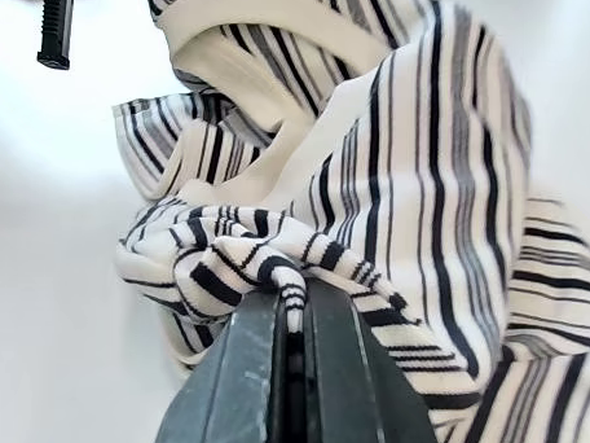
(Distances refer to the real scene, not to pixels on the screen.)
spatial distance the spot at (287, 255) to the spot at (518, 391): 7.5 centimetres
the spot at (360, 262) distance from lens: 9.4 centimetres
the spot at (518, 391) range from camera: 10.3 centimetres
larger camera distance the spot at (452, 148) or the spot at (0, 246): the spot at (0, 246)
